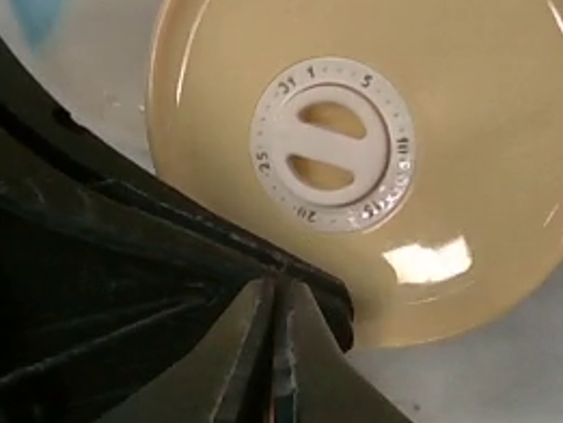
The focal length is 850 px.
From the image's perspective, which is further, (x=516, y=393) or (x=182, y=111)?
(x=516, y=393)

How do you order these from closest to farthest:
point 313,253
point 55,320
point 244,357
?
point 244,357 → point 55,320 → point 313,253

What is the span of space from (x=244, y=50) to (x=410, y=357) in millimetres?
124

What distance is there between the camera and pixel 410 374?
0.281m

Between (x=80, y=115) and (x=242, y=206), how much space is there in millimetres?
158

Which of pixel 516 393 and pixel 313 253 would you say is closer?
pixel 313 253

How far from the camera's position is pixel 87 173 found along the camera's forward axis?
0.626ft

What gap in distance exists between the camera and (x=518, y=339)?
259 mm

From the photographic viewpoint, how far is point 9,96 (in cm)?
18.7

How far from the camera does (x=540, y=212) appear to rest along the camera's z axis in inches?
7.25

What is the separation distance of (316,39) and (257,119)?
0.025 m

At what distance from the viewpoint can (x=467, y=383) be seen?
0.886 feet

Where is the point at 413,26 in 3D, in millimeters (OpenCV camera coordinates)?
(30, -42, 192)

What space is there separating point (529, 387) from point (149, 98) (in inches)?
5.66

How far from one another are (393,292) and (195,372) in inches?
4.36

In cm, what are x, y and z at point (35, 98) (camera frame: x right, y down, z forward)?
(-5.6, -2.6, 19.5)

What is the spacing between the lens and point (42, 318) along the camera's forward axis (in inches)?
7.40

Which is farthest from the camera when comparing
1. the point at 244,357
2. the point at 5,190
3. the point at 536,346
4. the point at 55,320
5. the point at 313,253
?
the point at 536,346

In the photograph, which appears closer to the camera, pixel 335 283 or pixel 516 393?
pixel 335 283

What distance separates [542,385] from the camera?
256 millimetres

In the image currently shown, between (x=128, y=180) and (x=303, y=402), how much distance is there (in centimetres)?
11.4

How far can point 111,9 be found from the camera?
0.340 meters

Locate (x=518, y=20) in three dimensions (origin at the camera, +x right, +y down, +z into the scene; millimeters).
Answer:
(51, -41, 181)
